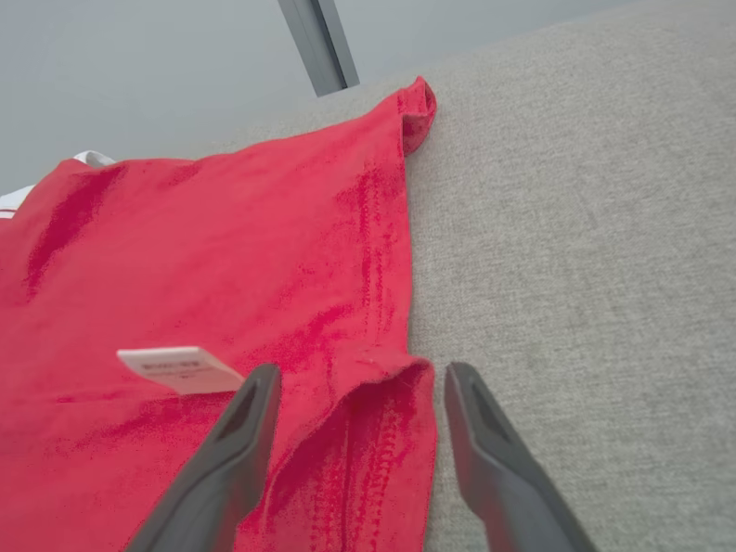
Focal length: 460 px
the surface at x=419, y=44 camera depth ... 632 mm
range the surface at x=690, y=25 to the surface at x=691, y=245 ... 176 mm
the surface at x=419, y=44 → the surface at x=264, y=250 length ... 527 mm
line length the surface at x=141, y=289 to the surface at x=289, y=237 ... 78 mm
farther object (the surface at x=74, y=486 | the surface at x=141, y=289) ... the surface at x=141, y=289
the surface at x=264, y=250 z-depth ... 204 mm
